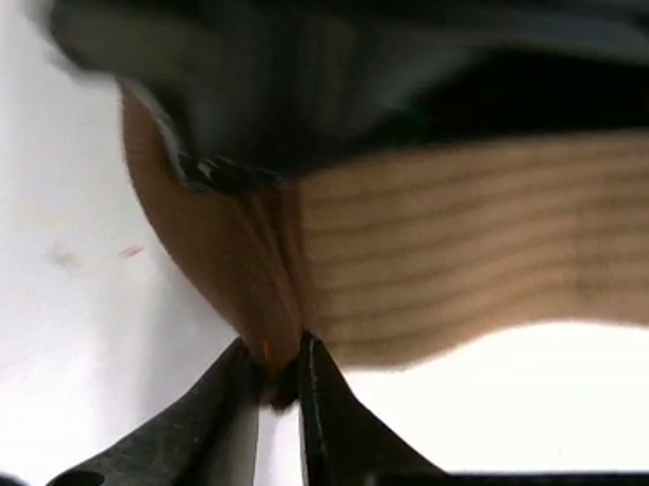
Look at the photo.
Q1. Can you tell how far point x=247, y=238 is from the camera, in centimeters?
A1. Approx. 14.0 cm

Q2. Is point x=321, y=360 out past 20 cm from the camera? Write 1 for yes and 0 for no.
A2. 0

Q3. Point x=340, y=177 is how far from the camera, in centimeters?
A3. Approx. 14.4 cm

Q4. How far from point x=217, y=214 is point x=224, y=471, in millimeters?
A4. Approx. 58 mm

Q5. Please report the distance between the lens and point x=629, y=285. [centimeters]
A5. Approx. 17.6 cm

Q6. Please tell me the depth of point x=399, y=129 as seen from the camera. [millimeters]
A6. Approx. 99 mm

